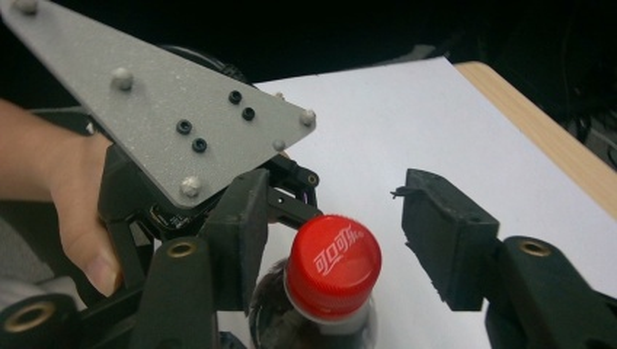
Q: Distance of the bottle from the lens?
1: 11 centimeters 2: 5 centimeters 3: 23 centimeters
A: 1
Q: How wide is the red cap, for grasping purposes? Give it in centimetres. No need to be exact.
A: 3 centimeters
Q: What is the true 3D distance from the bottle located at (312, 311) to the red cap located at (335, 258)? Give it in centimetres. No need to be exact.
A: 2 centimeters
